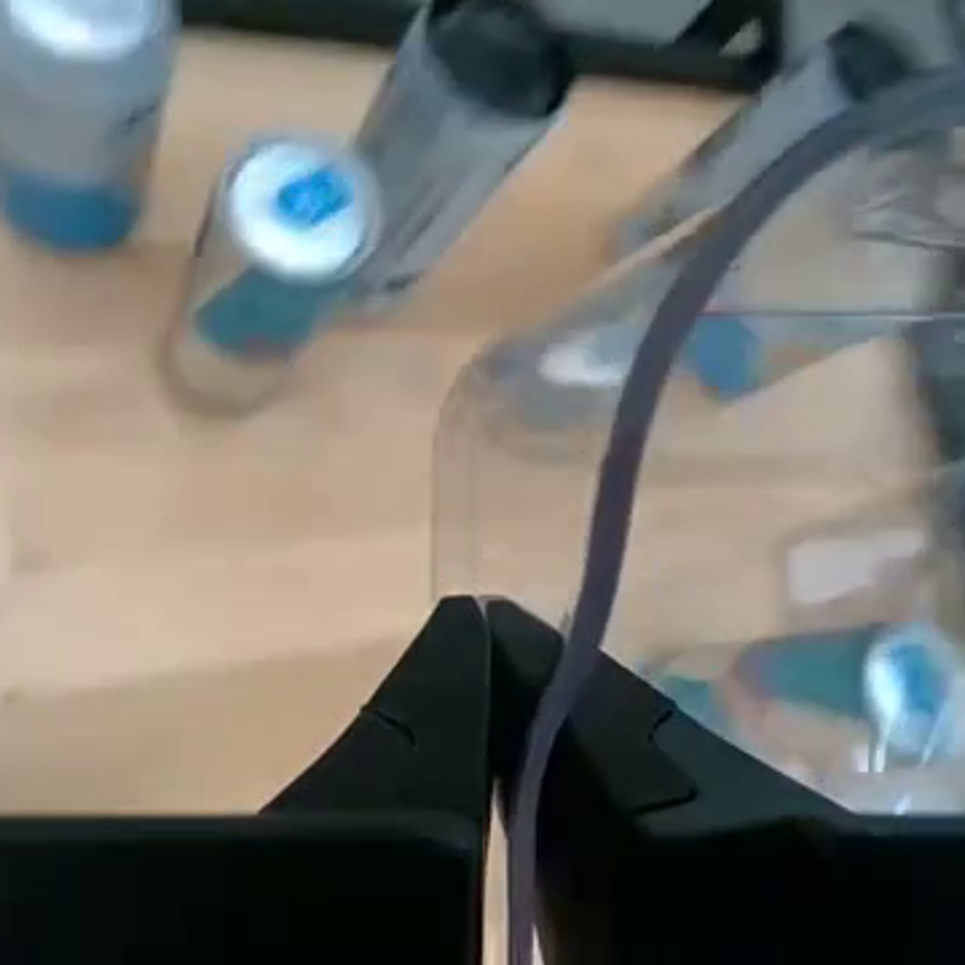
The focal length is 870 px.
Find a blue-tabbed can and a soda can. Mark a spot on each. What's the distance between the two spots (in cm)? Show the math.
Blue-tabbed can: at (285, 239), depth: about 25.9 cm
Soda can: at (71, 54), depth: about 26.1 cm
Gap in the image plane: about 8.7 cm
Depth gap = 26.1 - 25.9 = 0.2 cm
Total distance = sqrt(gap in the image plane^2 + depth gap^2) = sqrt(8.7^2 + 0.2^2) = 8.7 cm
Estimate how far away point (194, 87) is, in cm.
40.7
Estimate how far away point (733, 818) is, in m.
0.055
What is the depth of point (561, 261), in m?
0.469
